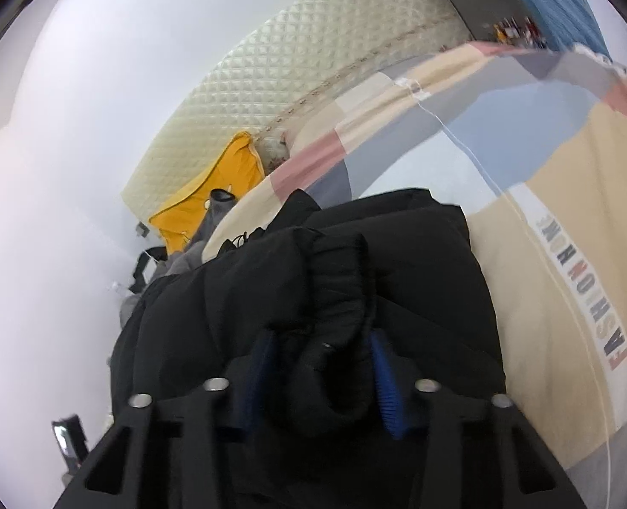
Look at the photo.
### Length of the straight line joining the spot at pixel (x=279, y=329) and the spot at pixel (x=510, y=179)?
Options: 27.0 cm | 40.4 cm
27.0 cm

### When you look at this picture and think about how far things are from the camera, which would you say is nearer, the spot at pixel (x=152, y=173) or the spot at pixel (x=398, y=213)?
Options: the spot at pixel (x=398, y=213) | the spot at pixel (x=152, y=173)
the spot at pixel (x=398, y=213)

### Between the spot at pixel (x=390, y=156) and the spot at pixel (x=156, y=207), which is at greater depth?
Options: the spot at pixel (x=390, y=156) | the spot at pixel (x=156, y=207)
the spot at pixel (x=156, y=207)

### Which would the camera see as farther away: the spot at pixel (x=321, y=421) or the spot at pixel (x=510, y=179)?
Options: the spot at pixel (x=321, y=421) | the spot at pixel (x=510, y=179)
the spot at pixel (x=510, y=179)

### What is the direct line distance between the spot at pixel (x=398, y=213) and the spot at pixel (x=152, y=173)?
Options: 172.2 cm | 122.2 cm
122.2 cm

